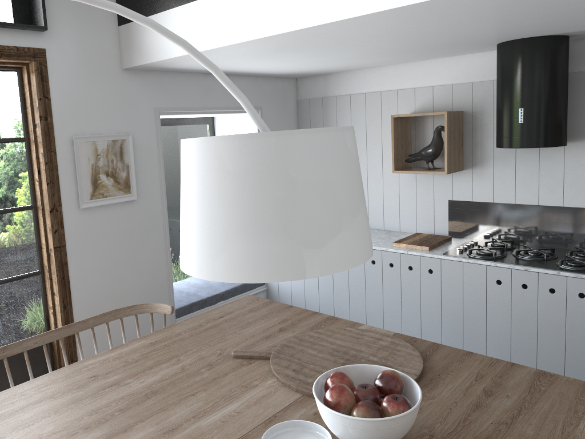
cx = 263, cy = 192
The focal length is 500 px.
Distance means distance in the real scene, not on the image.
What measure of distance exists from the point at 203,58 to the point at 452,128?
300 cm

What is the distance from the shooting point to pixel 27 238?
323 centimetres

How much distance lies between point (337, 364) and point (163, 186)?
7.29 ft

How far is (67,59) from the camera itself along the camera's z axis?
3.21 meters

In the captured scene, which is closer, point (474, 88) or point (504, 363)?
point (504, 363)

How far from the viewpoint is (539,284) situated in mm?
3077

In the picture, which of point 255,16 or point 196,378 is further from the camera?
point 255,16

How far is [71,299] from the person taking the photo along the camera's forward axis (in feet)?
10.8

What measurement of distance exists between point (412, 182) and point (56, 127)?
108 inches

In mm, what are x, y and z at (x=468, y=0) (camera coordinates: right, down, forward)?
(814, -765, 2012)

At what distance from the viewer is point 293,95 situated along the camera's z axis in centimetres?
485

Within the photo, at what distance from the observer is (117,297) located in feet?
11.7

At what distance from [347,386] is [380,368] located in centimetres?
15

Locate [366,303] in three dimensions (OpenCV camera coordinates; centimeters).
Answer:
(81, 87, 396)

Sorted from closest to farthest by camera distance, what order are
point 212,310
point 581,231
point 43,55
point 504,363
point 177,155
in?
point 504,363 → point 212,310 → point 43,55 → point 581,231 → point 177,155

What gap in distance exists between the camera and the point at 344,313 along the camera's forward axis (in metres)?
4.12

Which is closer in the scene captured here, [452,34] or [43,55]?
[452,34]

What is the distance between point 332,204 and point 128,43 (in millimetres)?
2810

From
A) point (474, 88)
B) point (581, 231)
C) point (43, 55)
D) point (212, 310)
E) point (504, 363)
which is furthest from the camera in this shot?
point (474, 88)

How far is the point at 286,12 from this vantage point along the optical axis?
246 centimetres

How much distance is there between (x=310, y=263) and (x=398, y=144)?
320 centimetres

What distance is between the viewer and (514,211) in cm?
366

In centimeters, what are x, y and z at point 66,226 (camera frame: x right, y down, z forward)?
(-127, 22, 326)
